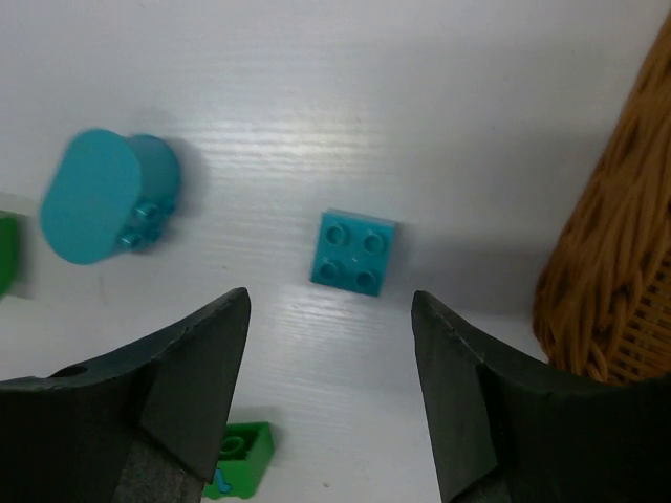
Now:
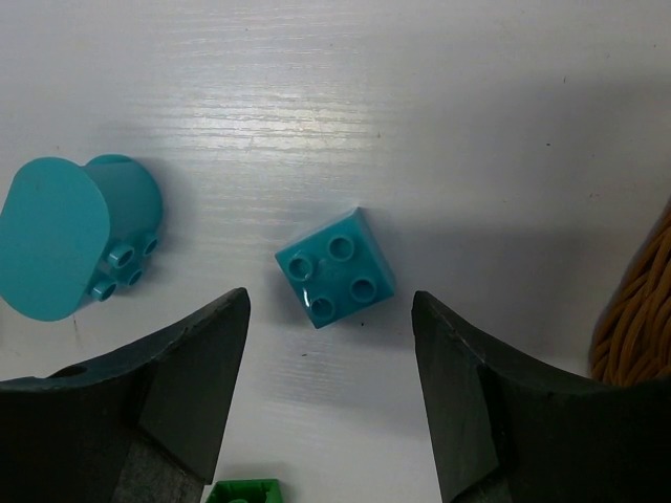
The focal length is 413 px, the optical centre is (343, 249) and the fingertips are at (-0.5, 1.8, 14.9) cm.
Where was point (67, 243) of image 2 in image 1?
[105, 198]
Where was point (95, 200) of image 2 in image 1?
[131, 163]
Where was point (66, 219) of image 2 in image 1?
[106, 178]
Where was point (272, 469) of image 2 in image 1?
[264, 413]
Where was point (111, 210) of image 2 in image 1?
[143, 172]
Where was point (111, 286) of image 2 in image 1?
[137, 238]
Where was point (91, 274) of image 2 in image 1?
[122, 224]
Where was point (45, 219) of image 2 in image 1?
[90, 177]
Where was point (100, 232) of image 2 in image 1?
[132, 190]
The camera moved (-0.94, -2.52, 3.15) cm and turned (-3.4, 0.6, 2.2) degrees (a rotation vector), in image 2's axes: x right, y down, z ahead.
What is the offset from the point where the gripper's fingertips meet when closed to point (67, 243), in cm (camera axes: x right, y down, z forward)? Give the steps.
Match in image 1: (105, 198)
Lens distortion: small
Corrected for the turn = (105, 198) rotated by (3.4, -0.6, -2.2) degrees = (95, 182)
Shift in y = 182 - 243 = -61 px
Pixels from centre = 182 - 249 = -67 px
Depth = (focal length × move down - pixels from centre × move ahead) / shift = (413 × (-2.52) - (-67) × 3.15) / (-61) = (-1040.76 - (-211.05)) / (-61) = -829.71 / (-61) = 13.6 cm
Right of the camera = (x - centre x) × depth / focal length = (67 - 343) × 13.6 / 413 = -9.1 cm
Down from the camera = (y - centre y) × depth / focal length = (243 - 249) × 13.6 / 413 = -0.2 cm
From the fingertips = (right, down, depth) - fingertips = (-9.1, -0.2, 13.6) - (-0.5, 1.8, 14.9) = (-8.6, -2.0, -1.3) cm
Would closing now pinch that exact spot? no
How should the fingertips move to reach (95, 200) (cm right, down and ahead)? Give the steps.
Match in image 1: (131, 163)
Lens distortion: small
Corrected for the turn = (131, 163) rotated by (3.4, -0.6, -2.2) degrees = (119, 145)
Shift in y = 145 - 200 = -55 px
Pixels from centre = 145 - 249 = -104 px
Depth = (focal length × move down - pixels from centre × move ahead) / shift = (413 × (-2.52) - (-104) × 3.15) / (-55) = (-1040.76 - (-327.6)) / (-55) = -713.16 / (-55) = 13.0 cm
Right of the camera = (x - centre x) × depth / focal length = (95 - 343) × 13.0 / 413 = -7.8 cm
Down from the camera = (y - centre y) × depth / focal length = (200 - 249) × 13.0 / 413 = -1.5 cm
From the fingertips = (right, down, depth) - fingertips = (-7.8, -1.5, 13.0) - (-0.5, 1.8, 14.9) = (-7.3, -3.3, -1.9) cm
Would closing now pinch that exact spot? no
